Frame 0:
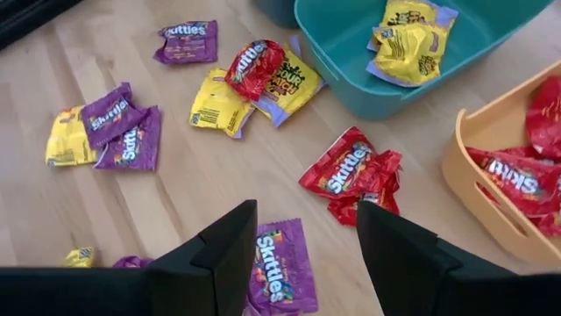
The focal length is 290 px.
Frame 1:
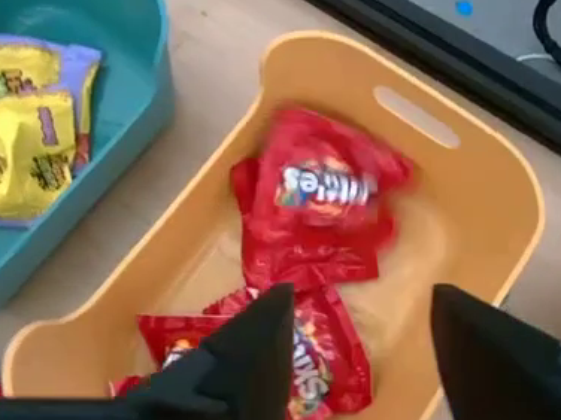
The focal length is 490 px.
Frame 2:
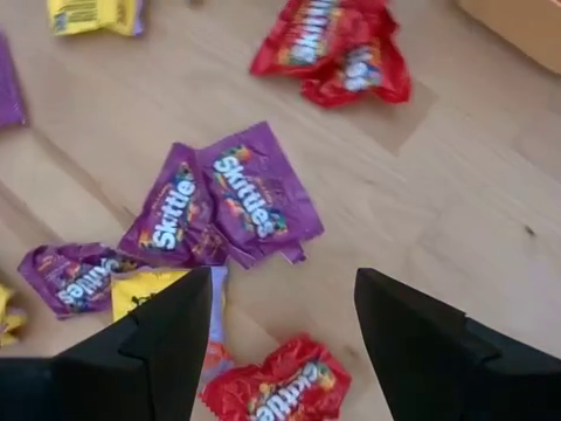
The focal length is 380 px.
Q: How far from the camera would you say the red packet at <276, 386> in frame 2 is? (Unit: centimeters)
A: 22.6
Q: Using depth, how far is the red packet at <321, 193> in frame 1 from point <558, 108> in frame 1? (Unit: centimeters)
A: 15.3
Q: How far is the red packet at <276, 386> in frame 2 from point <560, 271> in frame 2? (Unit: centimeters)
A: 18.3
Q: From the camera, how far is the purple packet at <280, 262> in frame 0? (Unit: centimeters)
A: 26.0
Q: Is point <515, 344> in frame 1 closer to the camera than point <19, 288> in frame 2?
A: yes
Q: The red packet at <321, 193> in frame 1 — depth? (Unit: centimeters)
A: 24.4
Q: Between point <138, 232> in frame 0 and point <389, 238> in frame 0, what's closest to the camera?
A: point <389, 238> in frame 0
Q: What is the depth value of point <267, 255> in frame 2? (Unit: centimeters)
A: 24.0
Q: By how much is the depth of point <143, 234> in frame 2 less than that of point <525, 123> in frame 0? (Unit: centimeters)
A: 3.5
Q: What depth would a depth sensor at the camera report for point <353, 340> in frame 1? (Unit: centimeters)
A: 24.2
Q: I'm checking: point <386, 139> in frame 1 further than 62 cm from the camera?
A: no
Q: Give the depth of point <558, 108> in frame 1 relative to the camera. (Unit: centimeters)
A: 27.0
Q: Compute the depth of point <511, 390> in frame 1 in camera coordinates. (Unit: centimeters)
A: 6.8
